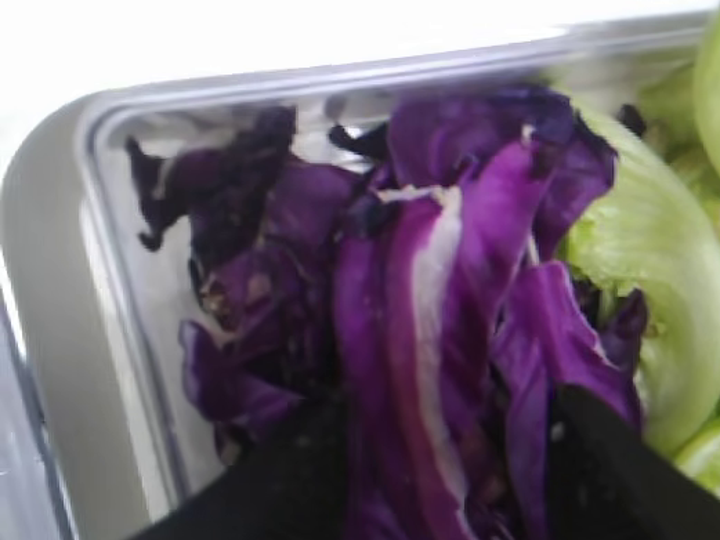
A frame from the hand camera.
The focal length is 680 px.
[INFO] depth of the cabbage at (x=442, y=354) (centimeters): 13.6
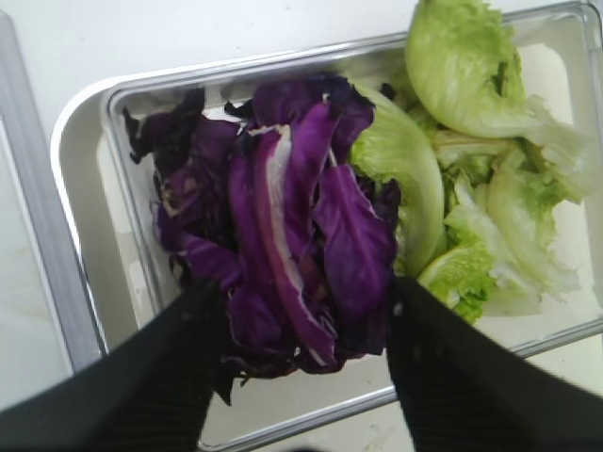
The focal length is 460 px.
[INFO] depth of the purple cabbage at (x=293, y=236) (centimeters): 18.0
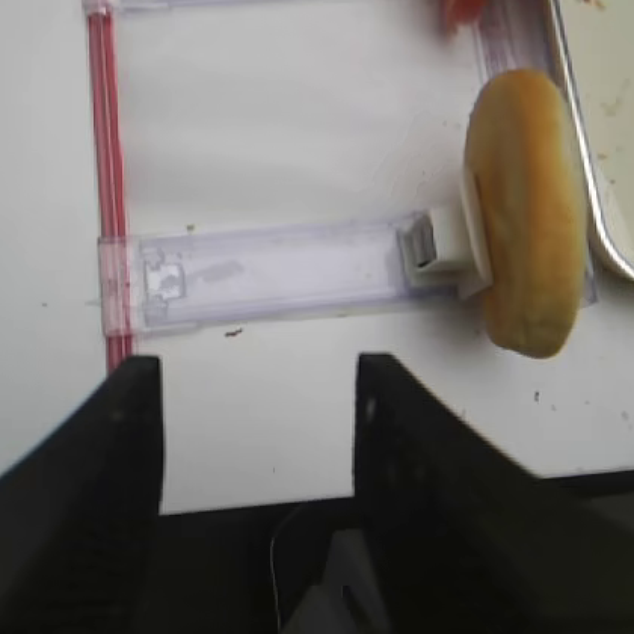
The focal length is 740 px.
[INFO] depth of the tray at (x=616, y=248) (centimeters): 29.9
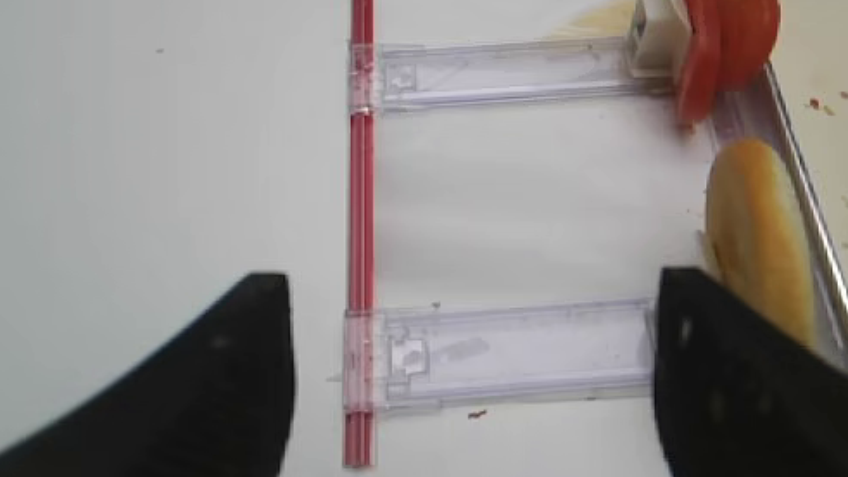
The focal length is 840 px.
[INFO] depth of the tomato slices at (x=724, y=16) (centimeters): 36.3
